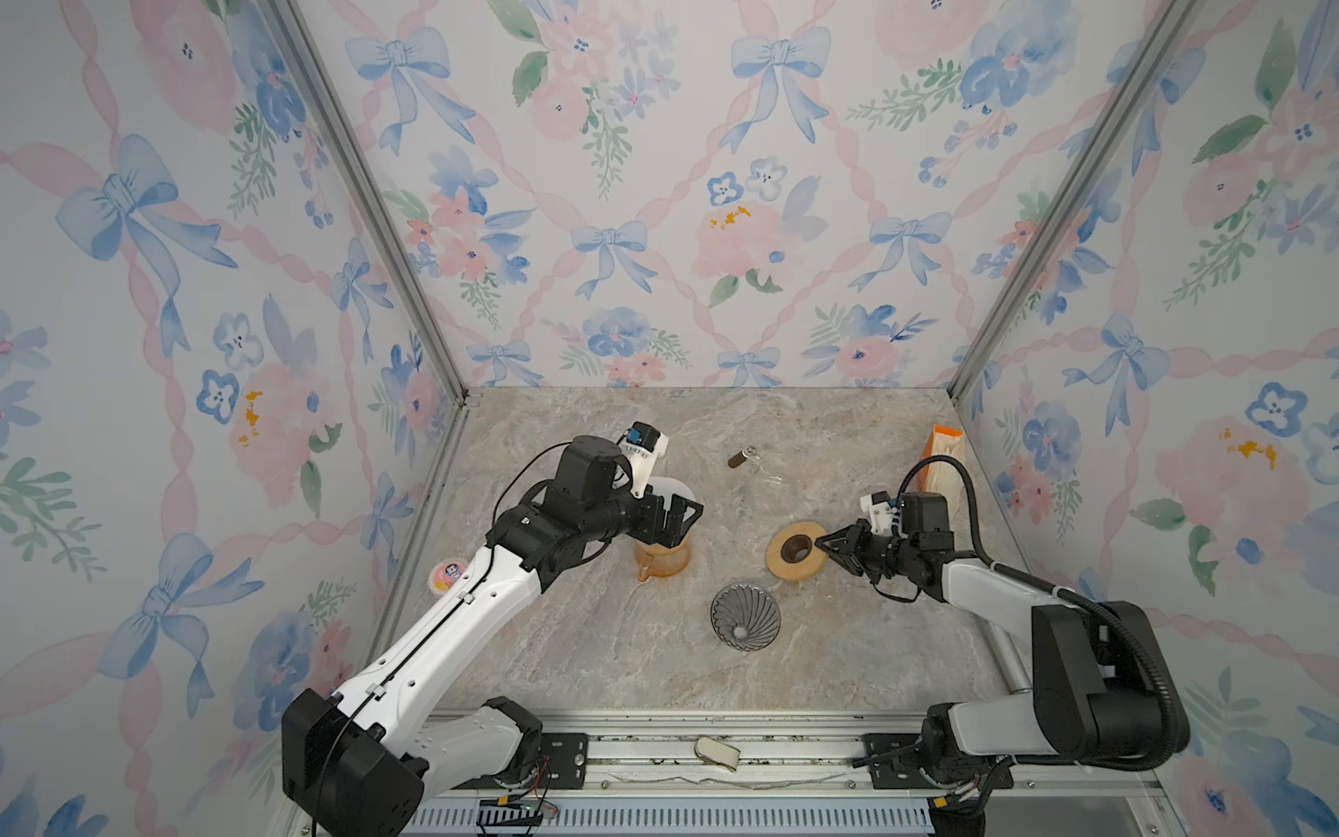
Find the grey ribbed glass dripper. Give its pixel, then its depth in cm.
(745, 616), 85.8 cm
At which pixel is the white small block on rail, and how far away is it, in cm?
(714, 751), 74.1 cm
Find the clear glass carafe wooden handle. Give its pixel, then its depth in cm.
(739, 456), 101.1 cm
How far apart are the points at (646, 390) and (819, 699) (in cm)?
74.1
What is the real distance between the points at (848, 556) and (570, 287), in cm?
73.7
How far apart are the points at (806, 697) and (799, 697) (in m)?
0.011
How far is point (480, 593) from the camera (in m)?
0.478
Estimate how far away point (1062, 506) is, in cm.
93.3
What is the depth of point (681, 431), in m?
1.158
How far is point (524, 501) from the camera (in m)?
0.578
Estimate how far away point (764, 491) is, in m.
1.060
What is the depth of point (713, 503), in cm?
104.0
